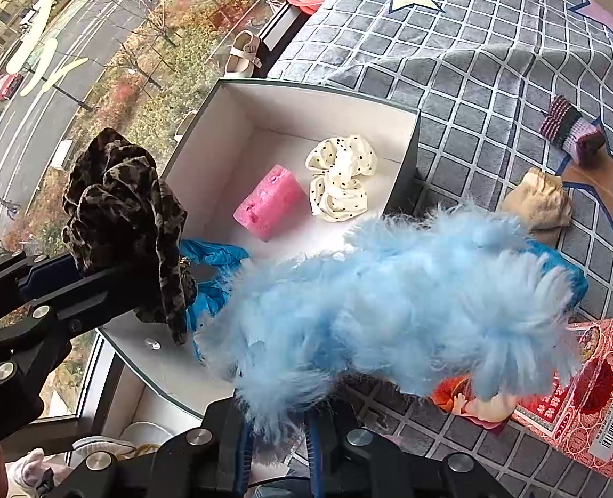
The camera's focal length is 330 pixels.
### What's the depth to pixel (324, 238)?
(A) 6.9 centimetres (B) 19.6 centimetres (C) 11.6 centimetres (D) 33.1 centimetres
D

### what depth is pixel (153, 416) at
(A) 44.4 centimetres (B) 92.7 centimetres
B

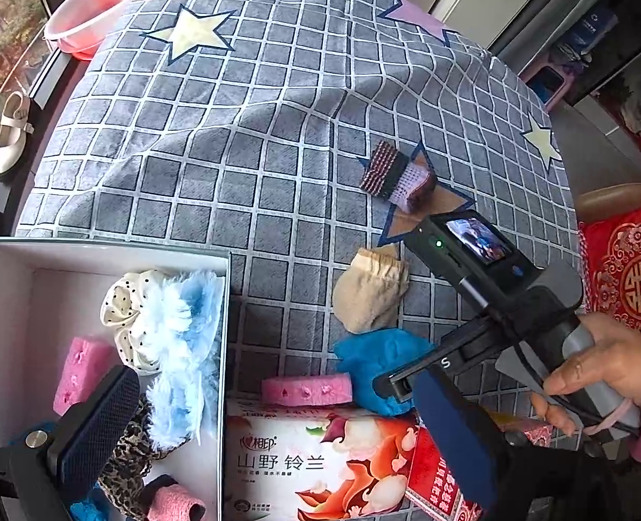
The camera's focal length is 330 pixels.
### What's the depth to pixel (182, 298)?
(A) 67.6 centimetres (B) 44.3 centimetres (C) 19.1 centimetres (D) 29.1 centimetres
C

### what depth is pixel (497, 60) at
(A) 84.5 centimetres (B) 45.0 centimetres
B

